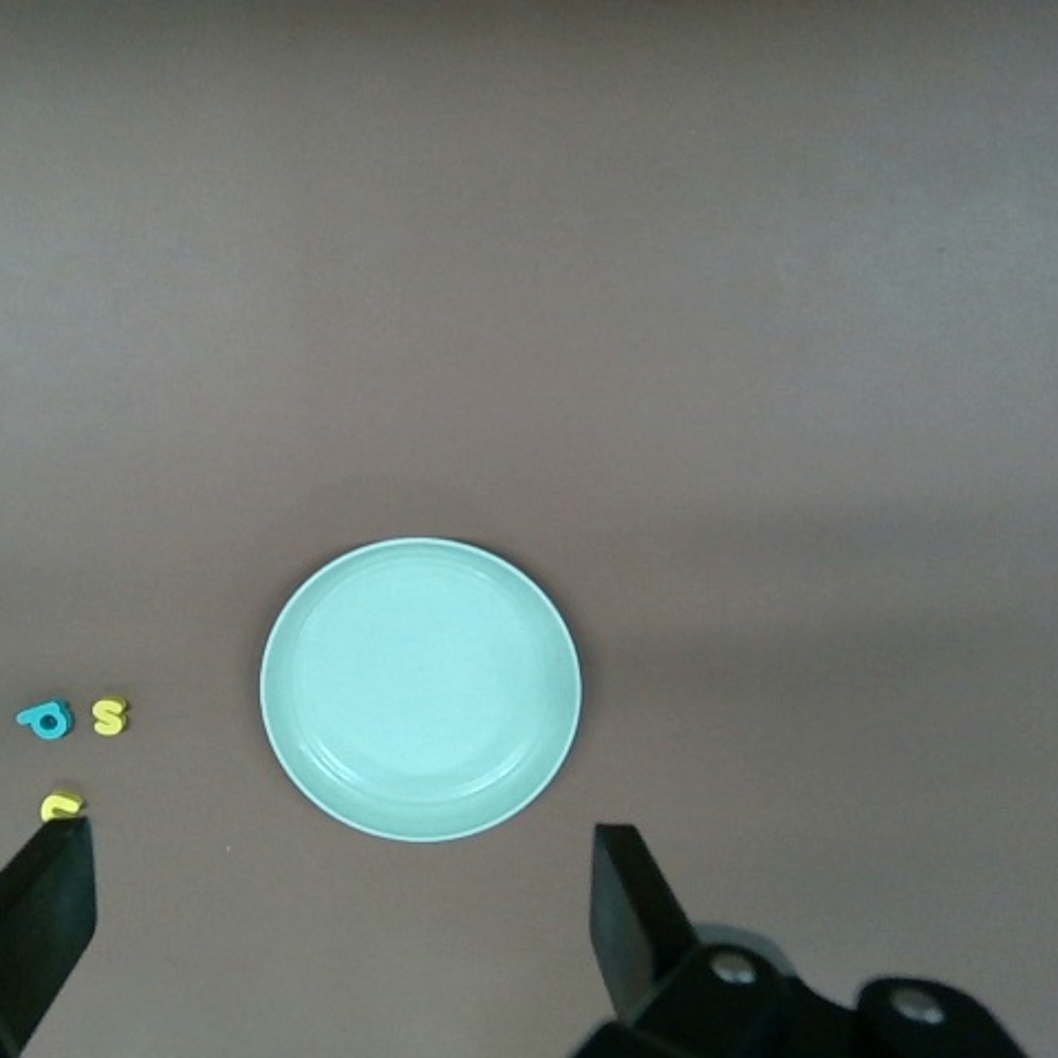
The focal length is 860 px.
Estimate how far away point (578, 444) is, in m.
0.521
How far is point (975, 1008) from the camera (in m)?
0.096
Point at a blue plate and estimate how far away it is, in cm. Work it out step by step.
Pixel: (417, 682)
Endpoints: (261, 689), (580, 689)
Span in the image = 580 − 261 = 319 px
True span ≈ 19.8 cm
Depth = focal length × true span / span in the image = 860 × 19.8 / 319 = 53.4 cm
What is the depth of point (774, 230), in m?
0.495
